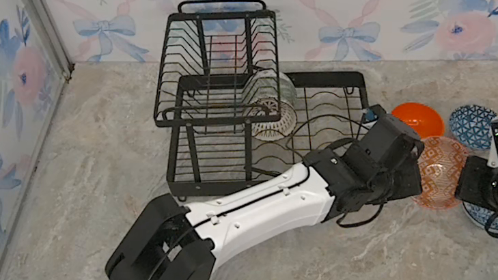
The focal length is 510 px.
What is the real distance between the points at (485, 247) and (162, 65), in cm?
67.1
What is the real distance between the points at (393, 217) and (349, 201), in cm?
39.4
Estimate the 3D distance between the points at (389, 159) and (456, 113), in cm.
47.4
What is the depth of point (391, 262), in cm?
92.2
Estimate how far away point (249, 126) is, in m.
0.824
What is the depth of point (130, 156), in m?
1.070
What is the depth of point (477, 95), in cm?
117.5
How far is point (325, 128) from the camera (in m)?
1.105
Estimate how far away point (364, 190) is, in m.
0.629
